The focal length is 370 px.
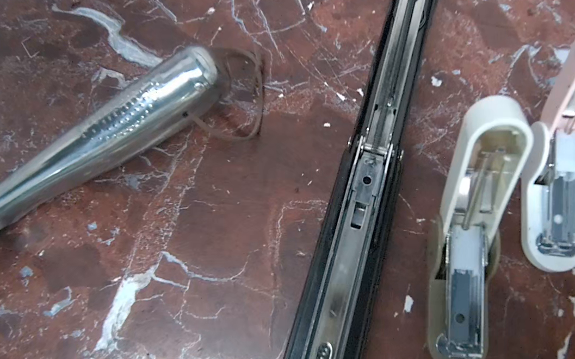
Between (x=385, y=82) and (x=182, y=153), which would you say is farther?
(x=182, y=153)

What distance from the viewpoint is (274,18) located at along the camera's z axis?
0.736ft

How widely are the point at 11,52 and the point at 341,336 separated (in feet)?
0.806

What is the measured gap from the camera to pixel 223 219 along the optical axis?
0.199 meters

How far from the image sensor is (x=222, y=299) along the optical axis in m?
0.188

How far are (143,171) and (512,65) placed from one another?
210 millimetres

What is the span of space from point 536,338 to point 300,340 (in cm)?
11.1

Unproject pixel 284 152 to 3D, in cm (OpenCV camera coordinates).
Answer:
(0.0, -1.3, 20.2)

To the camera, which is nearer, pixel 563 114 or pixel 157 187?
pixel 563 114

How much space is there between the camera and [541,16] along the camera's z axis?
0.633 feet

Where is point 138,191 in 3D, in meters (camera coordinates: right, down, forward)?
(-0.076, 0.006, 0.212)

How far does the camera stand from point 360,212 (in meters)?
0.157

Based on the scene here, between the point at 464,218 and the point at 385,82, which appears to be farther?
the point at 385,82

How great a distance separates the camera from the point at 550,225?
15.3 cm

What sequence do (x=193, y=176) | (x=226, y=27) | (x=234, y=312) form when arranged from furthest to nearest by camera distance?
(x=226, y=27), (x=193, y=176), (x=234, y=312)

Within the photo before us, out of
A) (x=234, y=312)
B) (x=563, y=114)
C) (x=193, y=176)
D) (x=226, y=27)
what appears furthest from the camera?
(x=226, y=27)

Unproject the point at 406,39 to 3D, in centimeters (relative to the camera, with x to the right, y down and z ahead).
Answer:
(6.0, -6.5, 17.7)

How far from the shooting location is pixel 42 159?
201mm

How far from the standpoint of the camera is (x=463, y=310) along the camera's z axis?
14.7 centimetres

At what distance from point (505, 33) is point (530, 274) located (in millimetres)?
126

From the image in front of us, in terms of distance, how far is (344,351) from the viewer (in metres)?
0.152

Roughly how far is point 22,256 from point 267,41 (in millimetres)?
167
